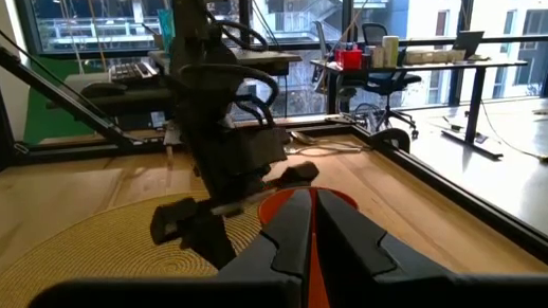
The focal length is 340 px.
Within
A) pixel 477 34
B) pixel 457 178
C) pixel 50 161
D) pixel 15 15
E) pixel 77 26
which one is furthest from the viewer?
pixel 77 26

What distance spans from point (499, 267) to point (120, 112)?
943 millimetres

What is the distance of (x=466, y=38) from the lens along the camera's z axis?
8.659 ft

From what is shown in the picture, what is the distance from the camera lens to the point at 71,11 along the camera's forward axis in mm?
3040

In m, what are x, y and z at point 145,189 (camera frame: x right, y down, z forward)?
(-0.204, 0.057, 0.555)

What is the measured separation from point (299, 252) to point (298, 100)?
3.43 meters

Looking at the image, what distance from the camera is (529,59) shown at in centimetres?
381.9

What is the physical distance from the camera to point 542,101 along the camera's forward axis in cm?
396.6

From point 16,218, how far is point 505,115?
4299mm

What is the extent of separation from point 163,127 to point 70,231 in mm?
448

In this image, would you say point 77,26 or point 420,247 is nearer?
point 420,247

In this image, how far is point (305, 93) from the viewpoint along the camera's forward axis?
3.43 m

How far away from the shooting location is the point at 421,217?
1.488 feet

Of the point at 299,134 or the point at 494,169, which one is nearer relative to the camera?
the point at 299,134

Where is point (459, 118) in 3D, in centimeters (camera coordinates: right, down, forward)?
(199.4, -38.7, 360.3)

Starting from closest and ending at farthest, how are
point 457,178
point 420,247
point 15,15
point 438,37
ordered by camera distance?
point 420,247, point 457,178, point 15,15, point 438,37

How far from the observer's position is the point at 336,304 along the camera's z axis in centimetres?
8.0

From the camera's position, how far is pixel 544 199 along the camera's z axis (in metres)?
2.02

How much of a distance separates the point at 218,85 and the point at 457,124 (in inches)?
145.02

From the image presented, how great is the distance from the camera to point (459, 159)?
265.9 cm

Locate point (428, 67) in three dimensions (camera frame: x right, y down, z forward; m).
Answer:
(1.075, -0.602, 2.325)

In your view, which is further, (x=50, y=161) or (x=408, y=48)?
(x=408, y=48)

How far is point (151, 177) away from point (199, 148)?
299 mm
